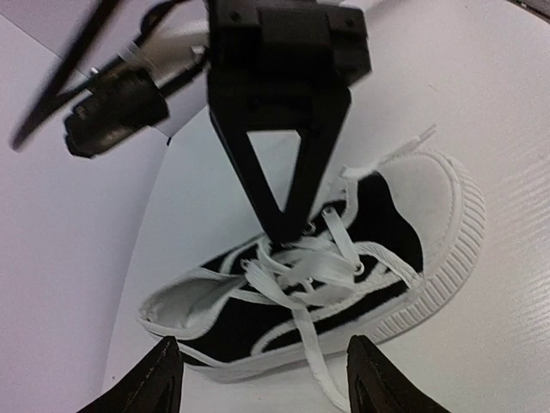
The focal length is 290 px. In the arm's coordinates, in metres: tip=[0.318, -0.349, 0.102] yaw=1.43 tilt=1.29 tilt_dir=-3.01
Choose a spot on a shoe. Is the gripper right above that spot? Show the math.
Shoe: pixel (390, 249)
Where the gripper would land: (376, 373)
Gap right in the picture: about 0.036 m
Gap up in the picture: about 0.053 m
Picture right, in the arm's axes = (cos(yaw), sin(yaw)) = (cos(1.43), sin(1.43)) = (0.140, 0.990)
Picture up, in the arm's axes = (-sin(yaw), cos(yaw)) = (-0.990, 0.140)
Move = gap right * picture right + gap up * picture up = 0.036 * (0.140, 0.990) + 0.053 * (-0.990, 0.140) = (-0.047, 0.043) m
Target = tip + move = (0.318, -0.349) + (-0.047, 0.043) = (0.271, -0.306) m
Length of the move = sqrt((-0.047)^2 + 0.043^2) = 0.064 m
Lined up (within 0.02 m)? 0.064 >= 0.02, so no
